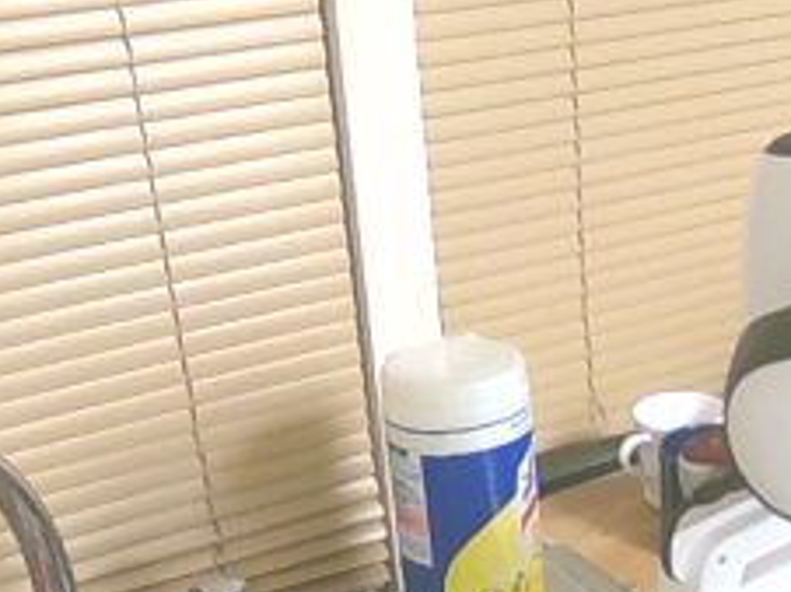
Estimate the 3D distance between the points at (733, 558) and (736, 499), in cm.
3.0
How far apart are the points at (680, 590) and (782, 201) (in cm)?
19.7
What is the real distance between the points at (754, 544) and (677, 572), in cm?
4.0
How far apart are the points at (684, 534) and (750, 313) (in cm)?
11.1
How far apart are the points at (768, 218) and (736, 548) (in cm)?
16.1
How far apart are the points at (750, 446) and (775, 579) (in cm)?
16.9
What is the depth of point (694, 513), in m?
0.674
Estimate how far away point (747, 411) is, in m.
0.551
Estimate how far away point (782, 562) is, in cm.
70.3
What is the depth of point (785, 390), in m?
0.532
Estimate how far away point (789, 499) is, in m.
0.549
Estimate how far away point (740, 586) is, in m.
0.691
